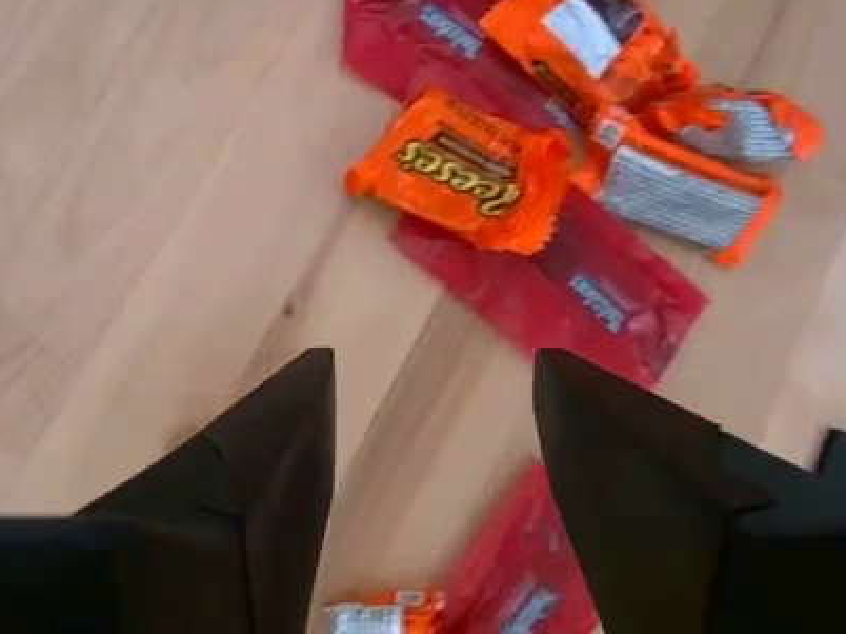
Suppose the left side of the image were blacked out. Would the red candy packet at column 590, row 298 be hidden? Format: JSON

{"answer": "no"}

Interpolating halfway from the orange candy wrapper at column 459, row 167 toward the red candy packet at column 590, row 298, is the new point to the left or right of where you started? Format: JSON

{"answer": "right"}

